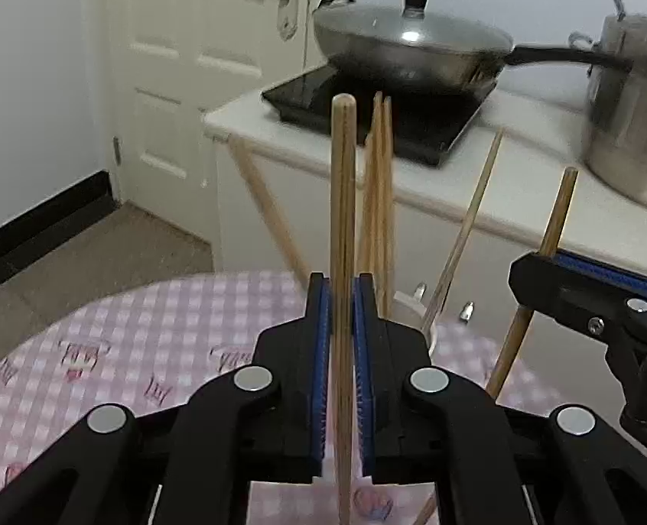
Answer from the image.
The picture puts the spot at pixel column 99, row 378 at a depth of 383mm.
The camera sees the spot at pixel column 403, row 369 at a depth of 91mm.
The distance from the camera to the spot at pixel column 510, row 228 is 500mm.
